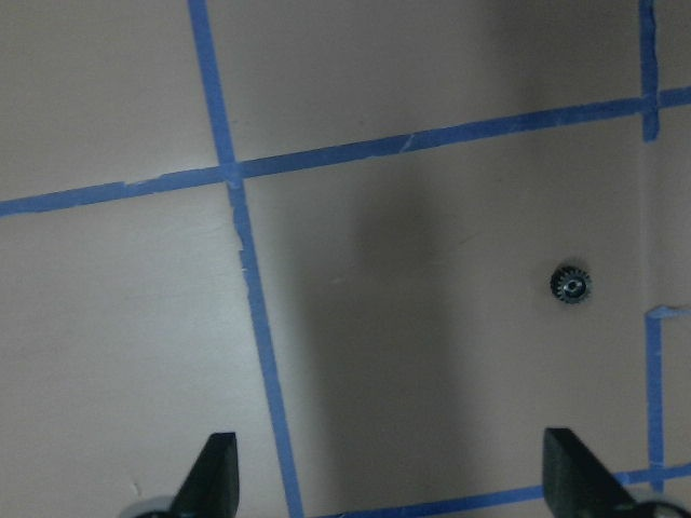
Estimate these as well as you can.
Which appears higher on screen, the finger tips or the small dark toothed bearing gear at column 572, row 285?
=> the small dark toothed bearing gear at column 572, row 285
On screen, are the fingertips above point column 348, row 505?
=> yes
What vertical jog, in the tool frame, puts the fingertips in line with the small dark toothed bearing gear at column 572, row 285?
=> up by 27 mm
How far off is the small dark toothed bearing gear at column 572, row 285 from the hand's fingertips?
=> 192 mm
